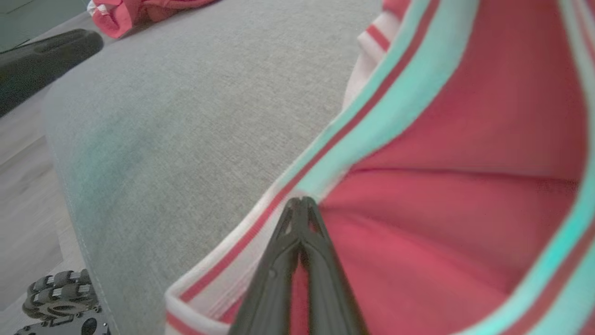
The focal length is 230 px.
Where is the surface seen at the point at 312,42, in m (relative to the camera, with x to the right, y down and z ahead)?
(0.012, -0.117, 0.184)

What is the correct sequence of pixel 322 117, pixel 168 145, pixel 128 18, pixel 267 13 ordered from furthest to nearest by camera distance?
1. pixel 128 18
2. pixel 267 13
3. pixel 168 145
4. pixel 322 117

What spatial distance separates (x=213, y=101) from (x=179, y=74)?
7.0 cm

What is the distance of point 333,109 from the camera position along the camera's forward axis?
0.450ft

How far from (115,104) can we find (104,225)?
134 mm

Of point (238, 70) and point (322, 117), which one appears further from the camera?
point (238, 70)

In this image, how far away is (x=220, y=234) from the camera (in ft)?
0.388

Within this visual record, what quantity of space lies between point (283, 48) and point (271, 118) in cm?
8.2

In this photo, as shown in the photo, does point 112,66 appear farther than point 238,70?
Yes

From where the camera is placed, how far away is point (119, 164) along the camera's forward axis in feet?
0.568

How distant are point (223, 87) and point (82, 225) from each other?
5.71 inches

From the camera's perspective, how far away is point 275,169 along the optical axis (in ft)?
0.414

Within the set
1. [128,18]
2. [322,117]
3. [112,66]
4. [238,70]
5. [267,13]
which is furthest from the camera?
[128,18]

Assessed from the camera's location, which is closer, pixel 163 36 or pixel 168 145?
pixel 168 145

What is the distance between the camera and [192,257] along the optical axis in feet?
0.387

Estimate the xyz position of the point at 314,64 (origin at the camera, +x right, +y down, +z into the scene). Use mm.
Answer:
(13, -89, 166)

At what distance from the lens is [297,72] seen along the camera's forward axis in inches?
6.50

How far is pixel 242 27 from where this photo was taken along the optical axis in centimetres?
23.1

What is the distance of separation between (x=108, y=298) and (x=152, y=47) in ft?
0.894

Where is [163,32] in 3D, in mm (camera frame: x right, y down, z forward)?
(-168, -193, 281)

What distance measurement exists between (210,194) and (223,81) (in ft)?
0.339

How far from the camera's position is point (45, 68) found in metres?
0.141

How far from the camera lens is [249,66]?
18.5 centimetres
